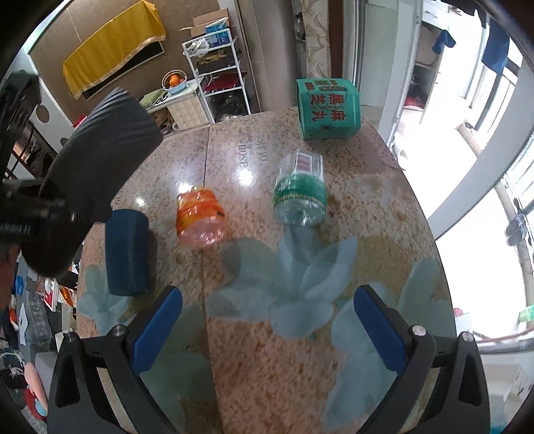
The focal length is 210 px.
Give me the depth of the dark blue cup.
Answer:
approximately 0.224 metres
Determine the physical width of the orange plastic jar.
Answer:
approximately 0.059 metres
Please estimate how far the dark blue cup seen at (128, 250) lies from the round stone table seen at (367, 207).
Answer:
approximately 0.330 metres
